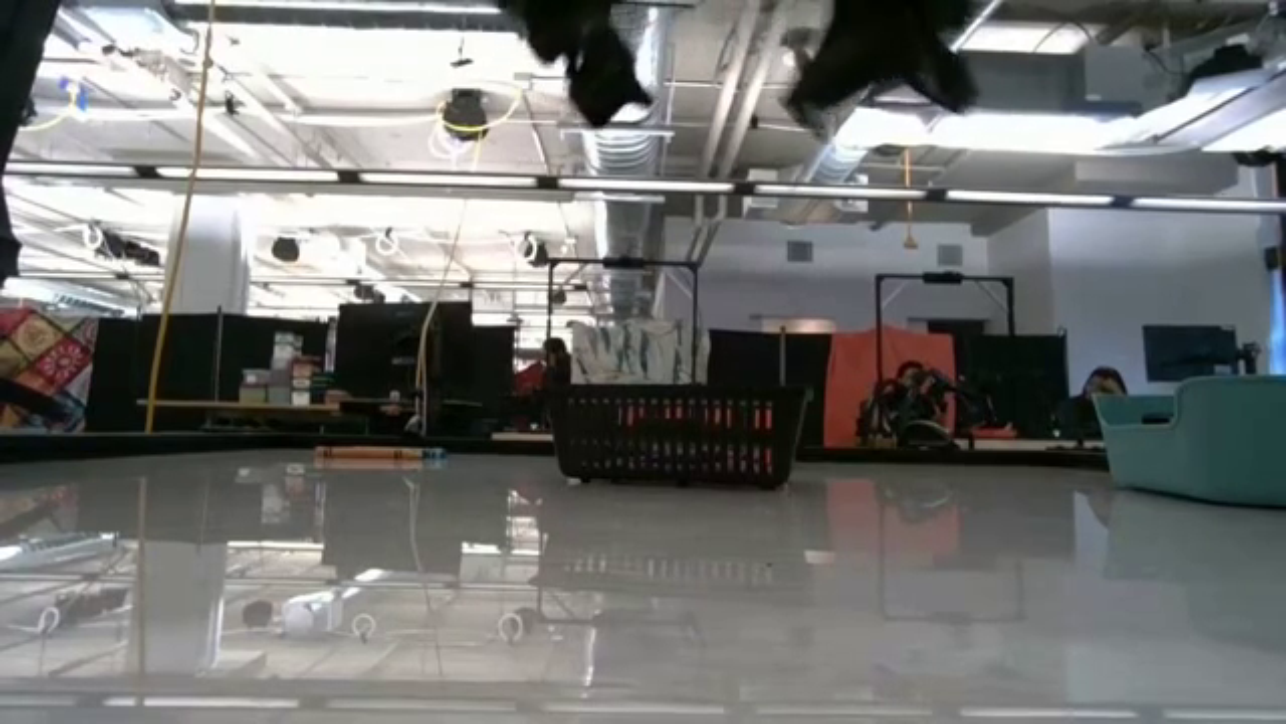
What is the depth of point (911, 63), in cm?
38.7
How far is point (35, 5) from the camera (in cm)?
40.7
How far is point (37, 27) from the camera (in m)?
0.414
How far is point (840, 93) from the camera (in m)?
0.398
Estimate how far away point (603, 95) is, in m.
0.489
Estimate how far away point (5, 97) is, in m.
0.400
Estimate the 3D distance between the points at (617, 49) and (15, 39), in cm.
36.6
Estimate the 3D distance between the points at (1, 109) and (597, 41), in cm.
36.8
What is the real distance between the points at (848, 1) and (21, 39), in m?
0.503
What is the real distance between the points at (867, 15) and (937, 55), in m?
0.063
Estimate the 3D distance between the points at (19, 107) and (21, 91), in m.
0.010
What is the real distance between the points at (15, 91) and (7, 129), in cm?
2.4
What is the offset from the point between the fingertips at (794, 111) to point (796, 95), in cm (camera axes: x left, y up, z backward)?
0.0, 0.8, 0.5
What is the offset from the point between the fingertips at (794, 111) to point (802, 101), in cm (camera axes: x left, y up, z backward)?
-0.3, 0.3, 0.9
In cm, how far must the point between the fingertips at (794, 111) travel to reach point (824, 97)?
2.0
